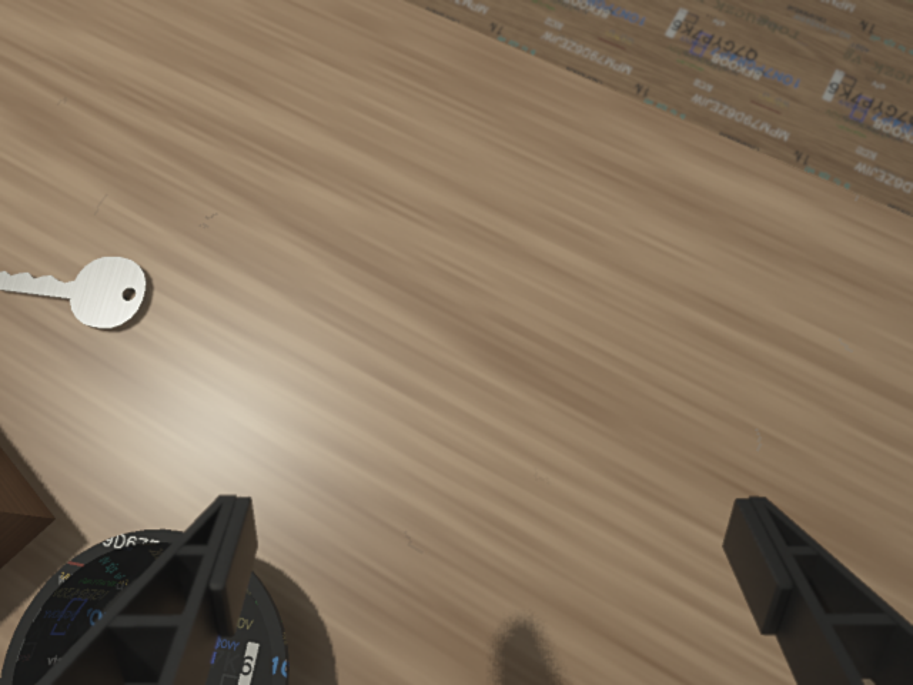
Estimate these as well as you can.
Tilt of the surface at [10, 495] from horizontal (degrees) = 90
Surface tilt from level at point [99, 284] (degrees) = 0
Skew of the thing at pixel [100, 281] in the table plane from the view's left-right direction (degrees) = 0
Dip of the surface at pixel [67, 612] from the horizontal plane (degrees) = 71
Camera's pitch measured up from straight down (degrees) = 18
